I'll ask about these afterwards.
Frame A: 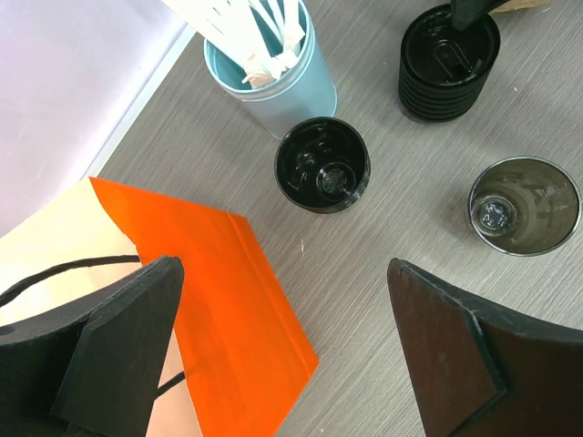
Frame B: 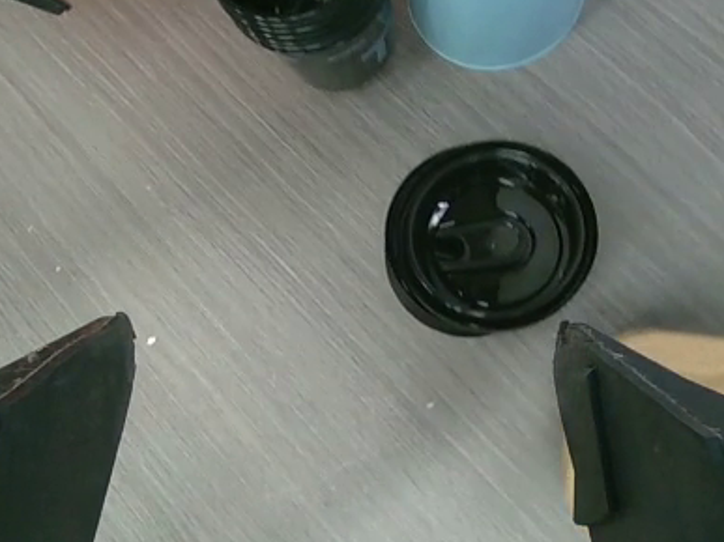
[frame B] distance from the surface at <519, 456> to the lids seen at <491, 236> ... 136mm
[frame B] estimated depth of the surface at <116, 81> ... 474mm
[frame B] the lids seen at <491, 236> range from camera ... 342mm
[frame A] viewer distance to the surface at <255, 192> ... 480mm
